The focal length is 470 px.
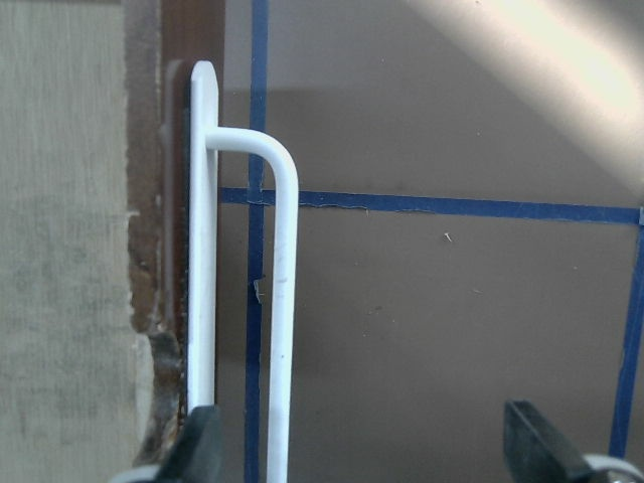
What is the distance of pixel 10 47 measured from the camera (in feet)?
0.591

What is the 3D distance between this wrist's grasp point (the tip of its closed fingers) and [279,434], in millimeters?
36

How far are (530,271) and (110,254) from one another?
0.234 meters

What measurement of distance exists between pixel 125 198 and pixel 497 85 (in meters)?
0.230

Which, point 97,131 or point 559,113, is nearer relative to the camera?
point 97,131

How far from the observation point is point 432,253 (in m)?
0.291

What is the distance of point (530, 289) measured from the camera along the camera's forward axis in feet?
0.939

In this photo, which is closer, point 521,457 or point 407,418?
point 521,457

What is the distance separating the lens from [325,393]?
0.309 meters

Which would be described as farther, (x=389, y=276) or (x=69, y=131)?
(x=389, y=276)

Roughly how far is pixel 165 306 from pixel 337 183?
176mm

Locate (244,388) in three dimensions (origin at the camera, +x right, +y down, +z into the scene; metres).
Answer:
(-0.054, 0.098, 0.316)

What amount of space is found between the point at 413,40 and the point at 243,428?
272 millimetres

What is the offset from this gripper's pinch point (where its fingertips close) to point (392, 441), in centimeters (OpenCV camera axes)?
(3.4, 7.3, 14.8)

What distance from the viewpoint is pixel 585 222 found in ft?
0.912

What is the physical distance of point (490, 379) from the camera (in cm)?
29.6

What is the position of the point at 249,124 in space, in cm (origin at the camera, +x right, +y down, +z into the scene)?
(-4.7, -7.5, 29.4)

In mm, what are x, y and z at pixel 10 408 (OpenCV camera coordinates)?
(-138, 73, 205)

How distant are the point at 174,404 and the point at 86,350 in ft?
0.251

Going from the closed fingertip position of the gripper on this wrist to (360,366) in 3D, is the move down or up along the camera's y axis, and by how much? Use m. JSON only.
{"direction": "down", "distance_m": 0.023}

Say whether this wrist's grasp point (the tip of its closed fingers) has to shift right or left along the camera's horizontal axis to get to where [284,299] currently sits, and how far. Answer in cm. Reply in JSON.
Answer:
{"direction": "left", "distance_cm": 2.6}

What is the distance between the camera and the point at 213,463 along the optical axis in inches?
5.43

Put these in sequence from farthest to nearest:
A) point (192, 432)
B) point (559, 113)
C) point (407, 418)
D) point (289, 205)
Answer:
point (407, 418) > point (559, 113) > point (289, 205) > point (192, 432)

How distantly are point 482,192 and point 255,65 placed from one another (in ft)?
0.524

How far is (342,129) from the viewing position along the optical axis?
0.944ft

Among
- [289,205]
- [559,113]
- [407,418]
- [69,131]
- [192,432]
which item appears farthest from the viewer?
[407,418]

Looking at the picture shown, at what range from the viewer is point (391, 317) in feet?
0.979
